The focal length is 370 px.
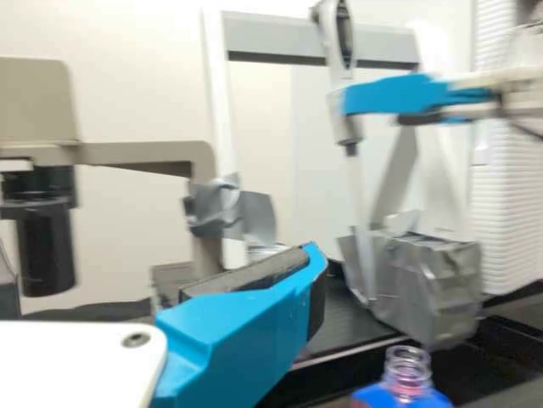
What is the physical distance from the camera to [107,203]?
102.5cm

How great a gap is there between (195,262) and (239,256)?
5.9 centimetres

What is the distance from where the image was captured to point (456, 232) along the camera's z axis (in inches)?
17.60

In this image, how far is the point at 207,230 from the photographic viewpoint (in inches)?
14.35

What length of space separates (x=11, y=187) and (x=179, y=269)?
54.2cm

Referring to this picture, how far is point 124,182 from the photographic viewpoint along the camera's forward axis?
1035 mm

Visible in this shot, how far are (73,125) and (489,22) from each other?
48.2 centimetres

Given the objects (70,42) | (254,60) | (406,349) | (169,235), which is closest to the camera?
(406,349)

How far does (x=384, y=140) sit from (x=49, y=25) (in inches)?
33.81

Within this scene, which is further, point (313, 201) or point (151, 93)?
point (151, 93)

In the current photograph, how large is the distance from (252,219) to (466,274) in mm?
281

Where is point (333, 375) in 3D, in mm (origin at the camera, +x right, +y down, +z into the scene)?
(72, 197, 430)

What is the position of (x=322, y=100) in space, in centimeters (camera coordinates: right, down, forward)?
(9.6, -19.3, 69.3)

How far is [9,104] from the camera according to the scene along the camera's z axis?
30.0cm

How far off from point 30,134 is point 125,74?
2.445 ft

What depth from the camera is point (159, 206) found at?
3.512ft

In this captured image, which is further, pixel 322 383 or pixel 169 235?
pixel 169 235

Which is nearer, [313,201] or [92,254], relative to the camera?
[313,201]

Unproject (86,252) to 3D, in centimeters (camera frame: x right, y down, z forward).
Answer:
(-50.3, 13.3, 102.0)

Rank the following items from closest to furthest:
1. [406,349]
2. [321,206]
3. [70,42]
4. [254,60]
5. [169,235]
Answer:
[406,349] < [254,60] < [321,206] < [70,42] < [169,235]

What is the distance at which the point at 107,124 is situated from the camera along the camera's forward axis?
3.161 ft

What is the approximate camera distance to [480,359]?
0.679 meters

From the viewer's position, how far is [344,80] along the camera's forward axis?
1.336 ft
